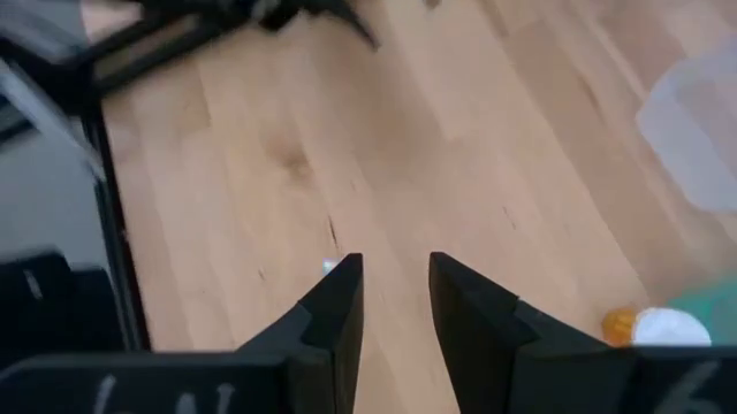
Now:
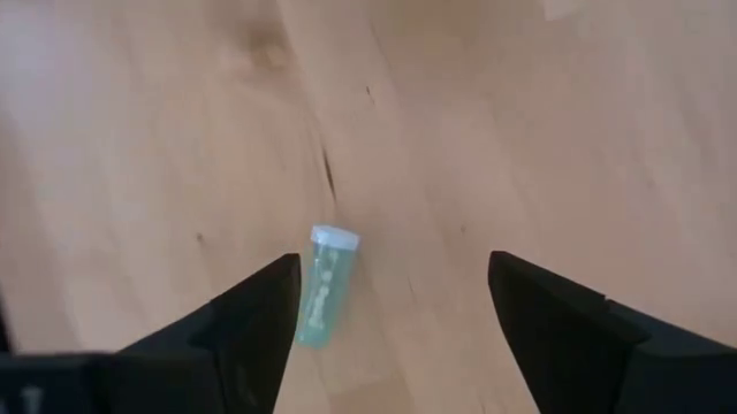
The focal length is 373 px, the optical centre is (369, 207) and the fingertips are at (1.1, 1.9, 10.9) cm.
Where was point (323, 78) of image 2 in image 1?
[328, 180]
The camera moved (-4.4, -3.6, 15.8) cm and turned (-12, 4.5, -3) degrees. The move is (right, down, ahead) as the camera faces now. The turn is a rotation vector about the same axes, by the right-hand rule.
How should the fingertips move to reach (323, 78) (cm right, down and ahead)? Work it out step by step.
Same point in image 1: (328, 180)
Lens distortion: small
With the camera's turn undone = (328, 180) rotated by (12, -4.5, 3) degrees = (299, 95)
Disparity in x = 299 - 323 = -24 px
Pixels from centre = 299 - 369 = -70 px
Depth = (focal length * move right - pixels from centre * move ahead) / disparity = (373 * (-4.4) - (-70) * 15.8) / (-24) = (-1641.2 - (-1106)) / (-24) = -535.2 / (-24) = 22.3 cm
Right of the camera = (x - centre x) * depth / focal length = (323 - 369) * 22.3 / 373 = -2.8 cm
Down from the camera = (y - centre y) * depth / focal length = (78 - 207) * 22.3 / 373 = -7.7 cm
Offset = (right, down, depth) - fingertips = (-2.8, -7.7, 22.3) - (1.1, 1.9, 10.9) = (-3.9, -9.6, 11.4) cm
Would the fingertips close on that exact spot? no
